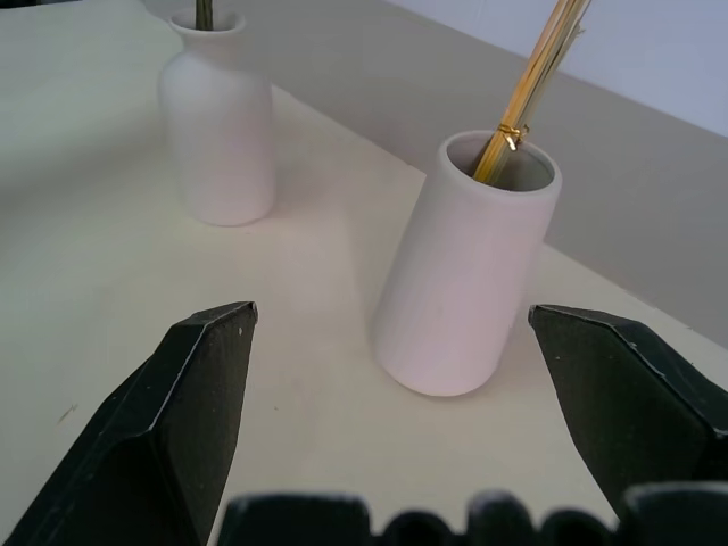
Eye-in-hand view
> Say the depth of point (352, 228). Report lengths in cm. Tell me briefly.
Around 37.3 centimetres.
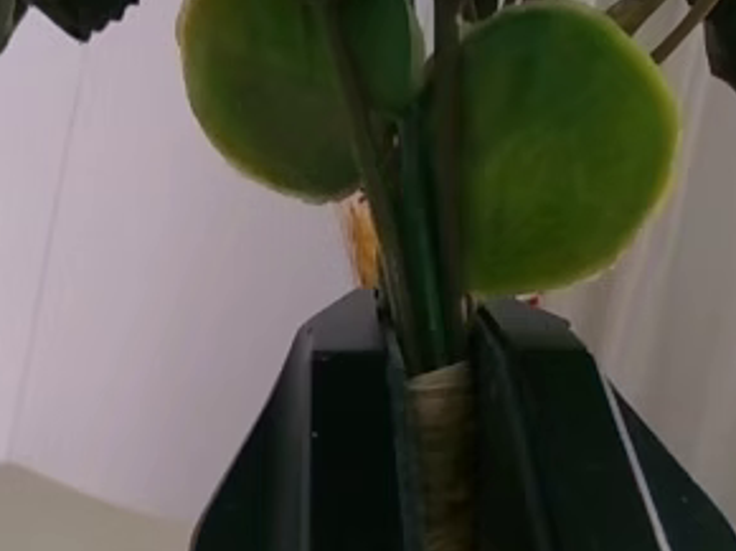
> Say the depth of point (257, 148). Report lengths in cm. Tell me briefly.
Around 9.0 centimetres.
